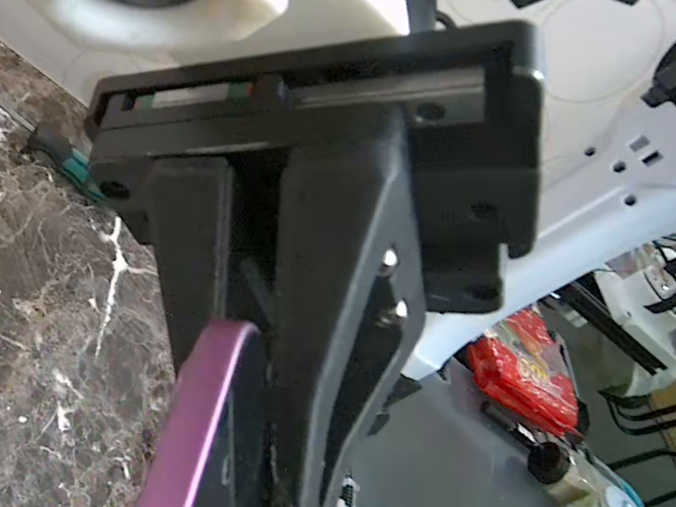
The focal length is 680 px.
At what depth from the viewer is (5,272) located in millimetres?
452

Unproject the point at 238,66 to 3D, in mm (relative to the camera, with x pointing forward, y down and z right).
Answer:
(158, -40, -23)

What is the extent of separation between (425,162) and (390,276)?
0.082 ft

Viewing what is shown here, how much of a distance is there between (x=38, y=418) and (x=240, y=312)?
324 mm

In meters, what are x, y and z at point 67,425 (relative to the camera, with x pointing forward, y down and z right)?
(0.424, 0.108, -0.177)

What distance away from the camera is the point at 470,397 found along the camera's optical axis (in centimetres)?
86.1

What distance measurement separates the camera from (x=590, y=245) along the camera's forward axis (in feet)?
1.430

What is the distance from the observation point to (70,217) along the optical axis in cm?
53.6

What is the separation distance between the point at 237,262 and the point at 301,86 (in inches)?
1.55

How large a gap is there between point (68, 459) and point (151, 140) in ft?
1.066

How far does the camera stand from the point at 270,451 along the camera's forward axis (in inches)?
5.11

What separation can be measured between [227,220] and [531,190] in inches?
2.50

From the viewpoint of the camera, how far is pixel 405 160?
0.149m

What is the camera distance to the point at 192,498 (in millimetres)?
92

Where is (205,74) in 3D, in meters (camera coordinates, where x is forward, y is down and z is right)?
(0.160, -0.040, -0.032)

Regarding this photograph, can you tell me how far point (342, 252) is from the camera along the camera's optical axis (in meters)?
0.136

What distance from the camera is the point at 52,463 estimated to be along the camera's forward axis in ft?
1.313
